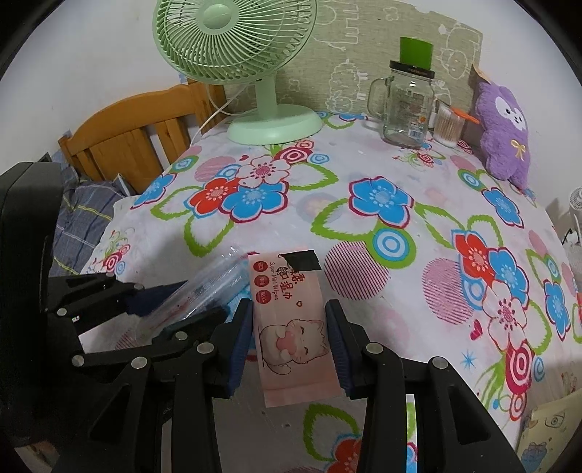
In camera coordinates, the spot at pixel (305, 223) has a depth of 21.0 cm.
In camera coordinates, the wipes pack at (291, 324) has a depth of 11.3 cm.
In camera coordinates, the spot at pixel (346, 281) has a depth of 17.0 cm.
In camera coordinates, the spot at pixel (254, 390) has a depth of 12.4 cm.
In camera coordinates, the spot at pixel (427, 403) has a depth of 5.3 cm.
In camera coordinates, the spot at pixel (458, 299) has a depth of 14.6 cm.
